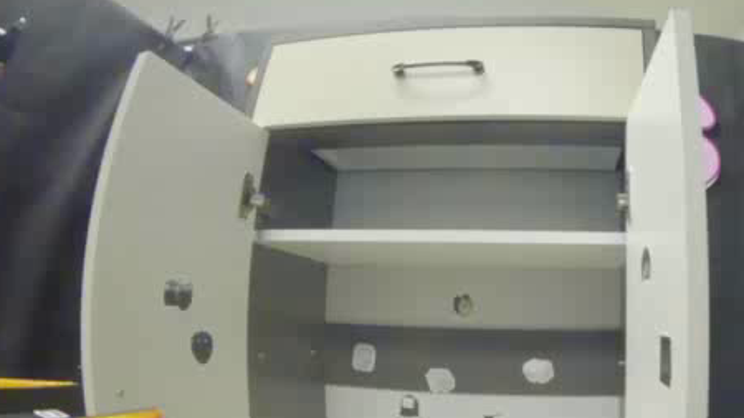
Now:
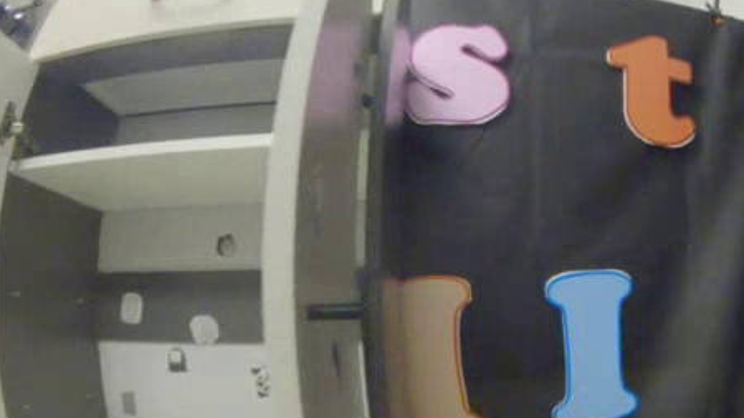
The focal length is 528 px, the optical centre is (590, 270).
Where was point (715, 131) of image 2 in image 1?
out of view
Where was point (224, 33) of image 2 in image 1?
[484, 122]
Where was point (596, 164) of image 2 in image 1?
out of view
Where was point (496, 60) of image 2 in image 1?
[706, 128]
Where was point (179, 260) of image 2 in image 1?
[413, 316]
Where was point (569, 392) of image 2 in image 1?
out of view
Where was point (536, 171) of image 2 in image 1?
out of view
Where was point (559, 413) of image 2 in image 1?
out of view
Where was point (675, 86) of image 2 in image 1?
out of view
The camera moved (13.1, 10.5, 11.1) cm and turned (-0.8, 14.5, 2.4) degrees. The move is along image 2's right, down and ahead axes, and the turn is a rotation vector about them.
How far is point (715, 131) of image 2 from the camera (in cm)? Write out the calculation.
Same point in image 1: out of view, so can't triangulate
Estimated depth ≈ 103.3 cm
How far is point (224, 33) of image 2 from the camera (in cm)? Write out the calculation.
Same point in image 1: (484, 122)
Lens distortion: too large to triangulate
Estimated depth ≈ 44.0 cm
